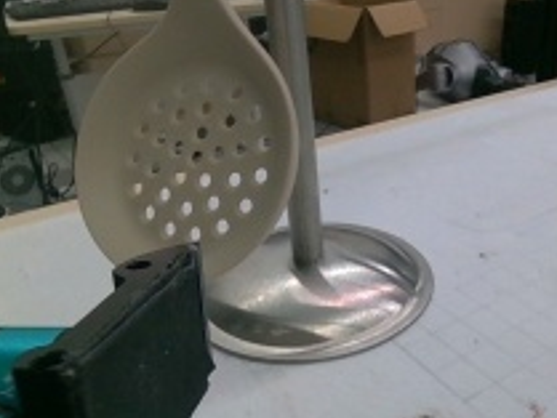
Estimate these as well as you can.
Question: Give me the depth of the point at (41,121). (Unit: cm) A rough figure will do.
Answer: 272 cm.

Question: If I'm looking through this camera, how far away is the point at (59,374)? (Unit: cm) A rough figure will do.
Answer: 6 cm.

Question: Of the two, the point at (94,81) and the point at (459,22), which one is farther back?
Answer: The point at (459,22).

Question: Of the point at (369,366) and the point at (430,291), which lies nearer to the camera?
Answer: The point at (369,366).

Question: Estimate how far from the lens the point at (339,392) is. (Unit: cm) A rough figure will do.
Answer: 27 cm.

